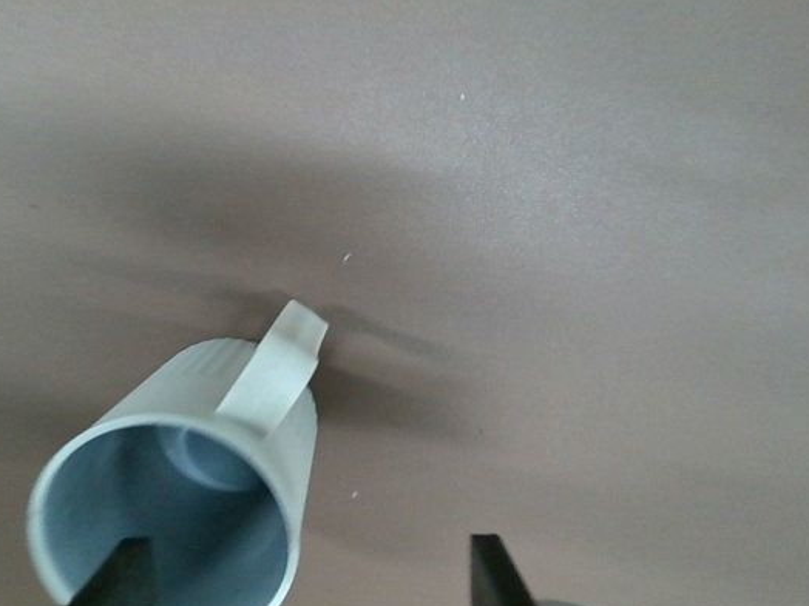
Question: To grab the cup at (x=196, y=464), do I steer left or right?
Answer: left

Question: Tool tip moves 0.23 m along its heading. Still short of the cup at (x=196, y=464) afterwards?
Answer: no

